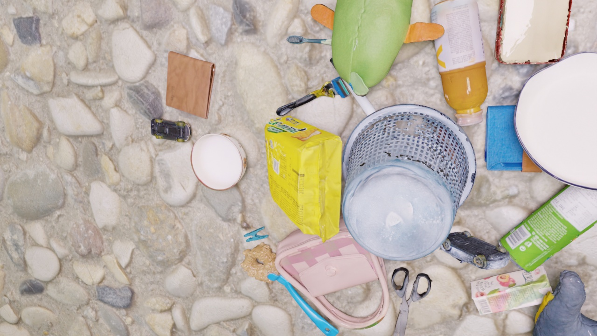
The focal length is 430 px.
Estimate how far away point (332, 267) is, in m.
0.776
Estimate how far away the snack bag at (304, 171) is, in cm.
72.0
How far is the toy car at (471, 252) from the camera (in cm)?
70.5
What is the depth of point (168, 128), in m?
0.867
